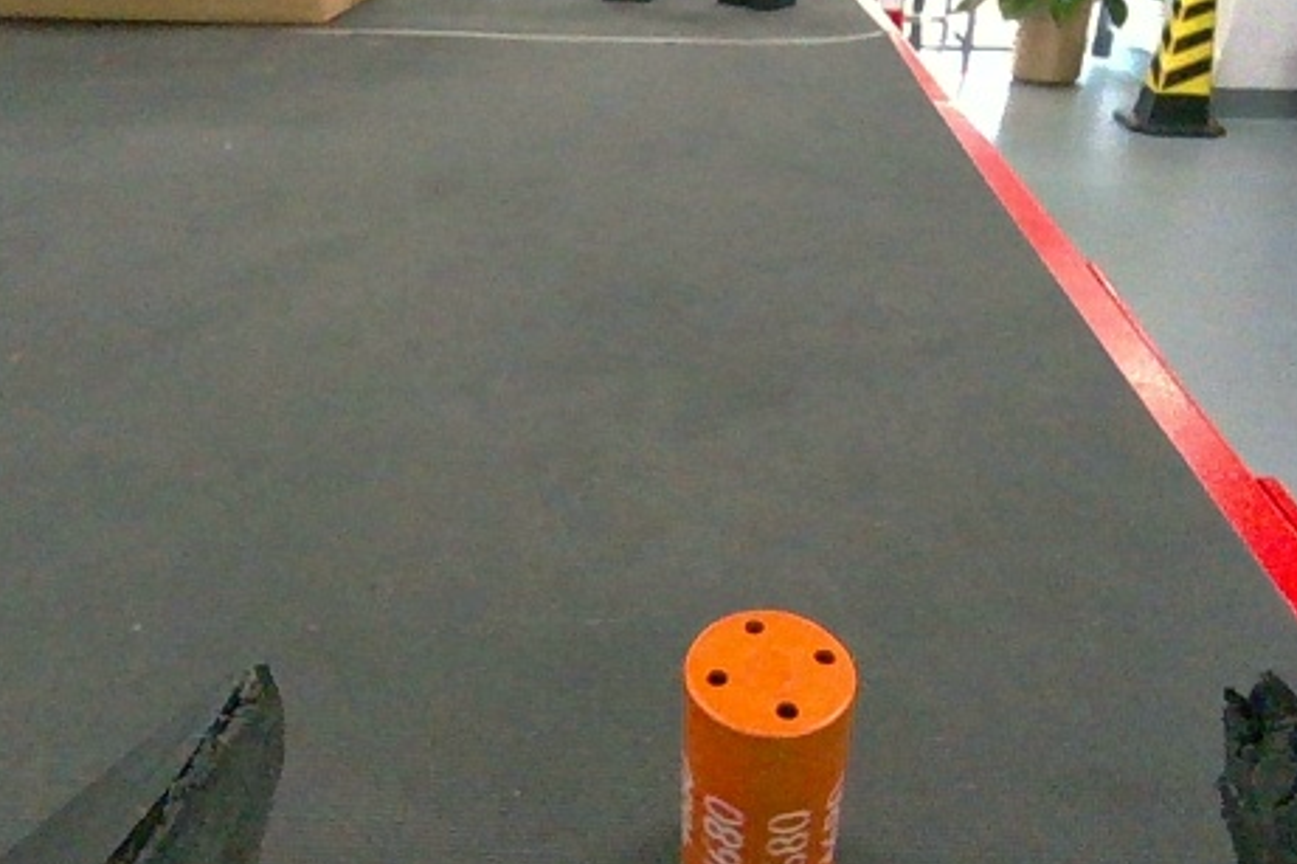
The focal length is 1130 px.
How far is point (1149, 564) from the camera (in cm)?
45.2
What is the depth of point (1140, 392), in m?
0.585
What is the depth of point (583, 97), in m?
1.126
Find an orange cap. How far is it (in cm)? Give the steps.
Pixel: (769, 769)
Edge pixels: (685, 769), (846, 772)
Size in the image = √((846 − 685)² + (772 − 769)²) = 161 px
Physical size ≈ 4.1 cm
Depth = focal length × physical size / size in the image = 1130 × 4.1 / 161 = 28.8 cm
